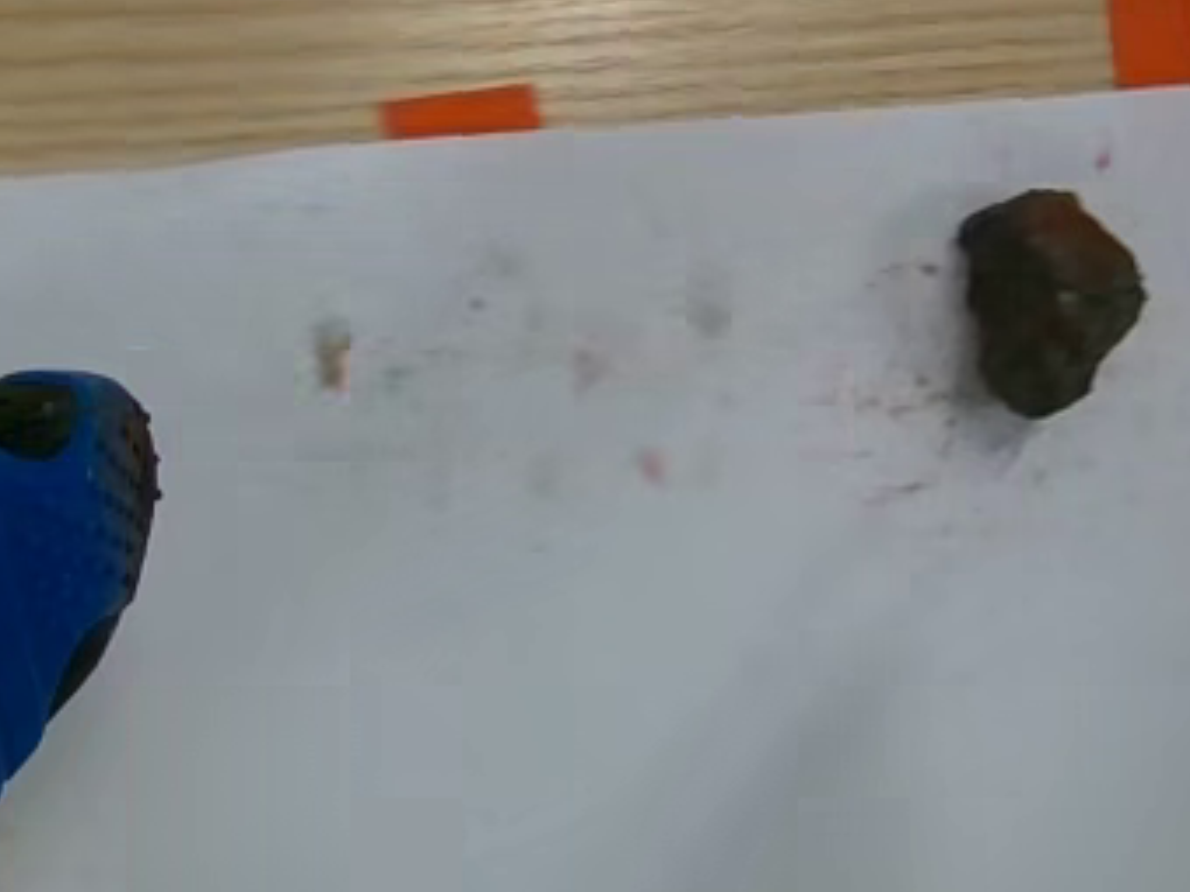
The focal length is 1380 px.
Query: Grasp planning: width of the rust-brown rock in inches? Digits only.
Result: 0.8
Query: Give the depth of the rust-brown rock relative to the camera. [inches] Digits only.
Result: 6.7
Query: Measure the straight-line distance from the paper at <663, 774> to the rust-brown rock at <1058, 299>. [inches] Digits only.
Result: 3.1
Query: Let me know the depth of the paper. [inches] Digits only.
Result: 7.0
